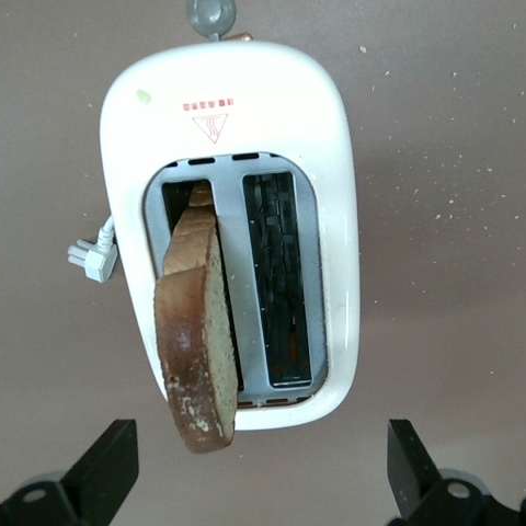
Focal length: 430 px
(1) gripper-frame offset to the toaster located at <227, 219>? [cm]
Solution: 2.3 to the left, 8.2 up, 6.5 forward
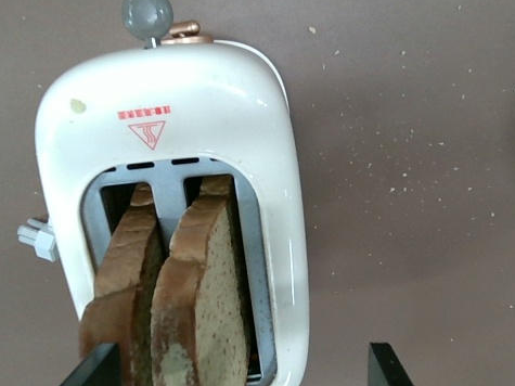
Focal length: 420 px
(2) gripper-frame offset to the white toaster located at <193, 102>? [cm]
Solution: 2.6 to the left, 10.0 up, 3.5 forward
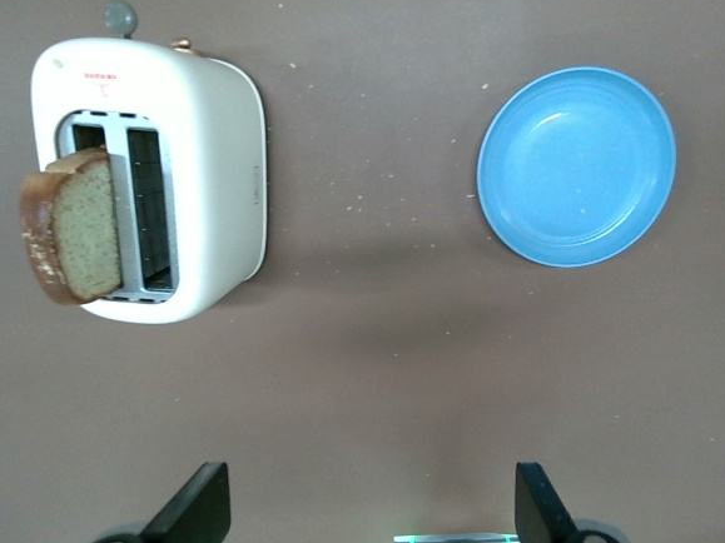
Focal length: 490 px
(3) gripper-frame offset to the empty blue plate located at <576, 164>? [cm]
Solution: 18.9 to the right, 16.2 up, 35.8 forward
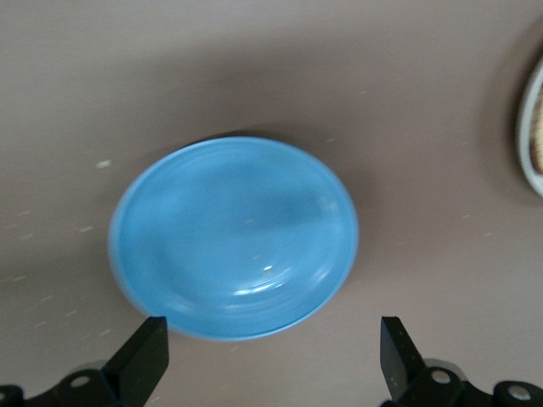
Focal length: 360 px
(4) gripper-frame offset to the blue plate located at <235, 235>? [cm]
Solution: 4.6 to the left, 0.6 up, 15.6 forward
